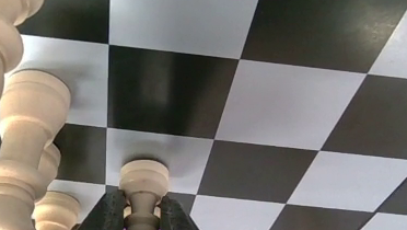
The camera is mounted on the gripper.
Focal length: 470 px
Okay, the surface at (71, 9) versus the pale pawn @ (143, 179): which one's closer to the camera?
surface at (71, 9)
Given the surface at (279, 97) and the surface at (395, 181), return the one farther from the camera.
surface at (395, 181)
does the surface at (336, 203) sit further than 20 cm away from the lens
no
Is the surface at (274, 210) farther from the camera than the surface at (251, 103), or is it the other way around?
surface at (274, 210)
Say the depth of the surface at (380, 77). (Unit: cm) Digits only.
12
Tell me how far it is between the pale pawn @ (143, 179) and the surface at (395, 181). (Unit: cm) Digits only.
8
